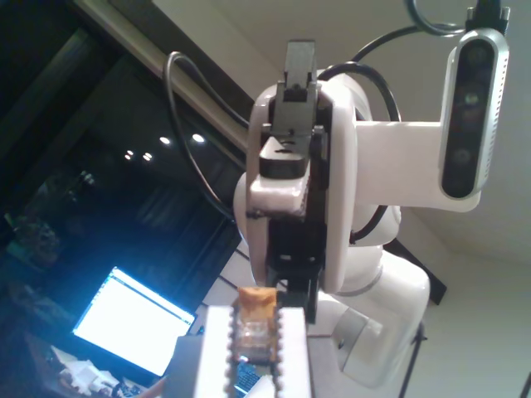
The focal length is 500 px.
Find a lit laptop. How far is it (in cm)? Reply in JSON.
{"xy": [133, 319], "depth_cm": 215.0}
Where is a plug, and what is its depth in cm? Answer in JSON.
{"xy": [255, 300], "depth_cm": 13.3}
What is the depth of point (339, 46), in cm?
244.1
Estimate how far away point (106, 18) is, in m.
2.825
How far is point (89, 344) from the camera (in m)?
2.126
